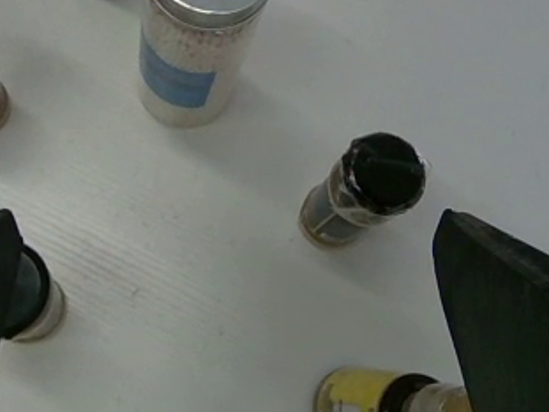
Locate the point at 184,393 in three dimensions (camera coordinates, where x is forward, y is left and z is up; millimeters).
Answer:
(393, 50, -102)

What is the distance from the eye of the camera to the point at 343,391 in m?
0.362

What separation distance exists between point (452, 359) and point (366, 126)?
15.0 cm

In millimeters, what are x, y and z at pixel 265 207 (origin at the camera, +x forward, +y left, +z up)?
(426, 6, 0)

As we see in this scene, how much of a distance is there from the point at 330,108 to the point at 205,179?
0.312ft

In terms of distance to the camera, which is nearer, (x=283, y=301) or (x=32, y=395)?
(x=32, y=395)

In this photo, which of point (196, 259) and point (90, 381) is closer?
point (90, 381)

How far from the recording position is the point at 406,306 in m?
0.431

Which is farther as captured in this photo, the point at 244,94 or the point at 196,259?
the point at 244,94

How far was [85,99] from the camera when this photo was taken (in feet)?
1.371

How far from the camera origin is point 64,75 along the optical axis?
0.418m

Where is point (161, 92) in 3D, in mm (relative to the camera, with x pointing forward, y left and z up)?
(380, 63, 63)

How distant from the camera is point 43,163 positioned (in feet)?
1.326

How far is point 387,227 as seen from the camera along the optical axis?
44.0 cm

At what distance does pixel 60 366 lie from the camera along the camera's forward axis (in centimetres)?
38.2

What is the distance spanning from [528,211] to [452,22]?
0.138 meters

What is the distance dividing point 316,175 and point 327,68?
0.075m

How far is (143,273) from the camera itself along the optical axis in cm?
40.3

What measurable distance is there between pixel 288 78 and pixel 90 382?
0.719 ft

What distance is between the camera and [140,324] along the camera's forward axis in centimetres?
39.6

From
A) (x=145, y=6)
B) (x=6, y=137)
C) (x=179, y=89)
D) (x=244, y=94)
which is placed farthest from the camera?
(x=244, y=94)

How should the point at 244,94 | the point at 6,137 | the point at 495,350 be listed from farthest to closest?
the point at 244,94 > the point at 6,137 > the point at 495,350

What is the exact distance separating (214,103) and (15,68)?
0.426 ft
